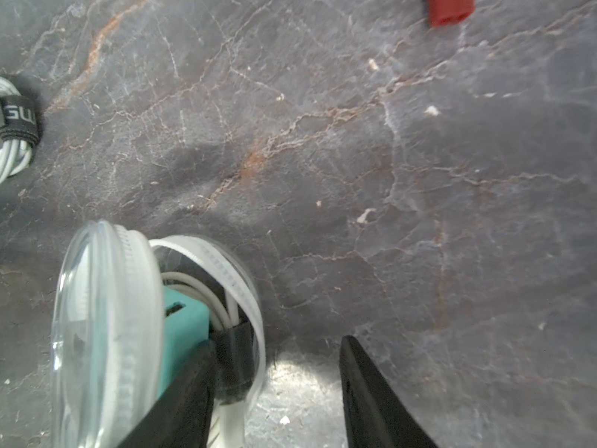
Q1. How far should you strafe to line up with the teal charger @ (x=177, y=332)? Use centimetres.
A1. 3.4 left

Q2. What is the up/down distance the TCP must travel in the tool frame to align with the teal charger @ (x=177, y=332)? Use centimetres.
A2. 1.8 up

